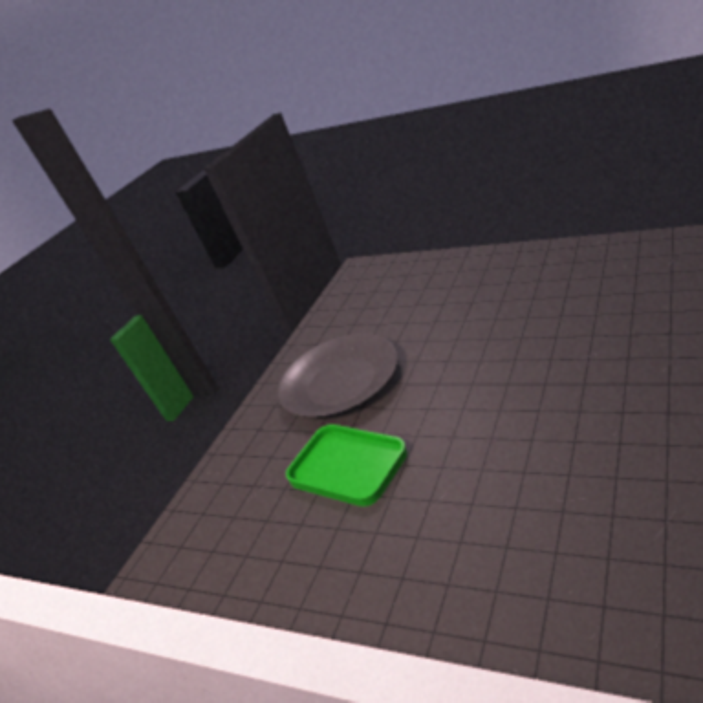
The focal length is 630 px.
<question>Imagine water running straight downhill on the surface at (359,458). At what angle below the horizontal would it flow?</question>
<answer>0°.</answer>
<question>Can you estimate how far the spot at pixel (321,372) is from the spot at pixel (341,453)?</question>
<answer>19 centimeters.</answer>
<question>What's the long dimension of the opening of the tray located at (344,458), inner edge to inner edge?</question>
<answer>13 centimeters.</answer>
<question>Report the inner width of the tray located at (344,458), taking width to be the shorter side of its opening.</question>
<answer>9 centimeters.</answer>
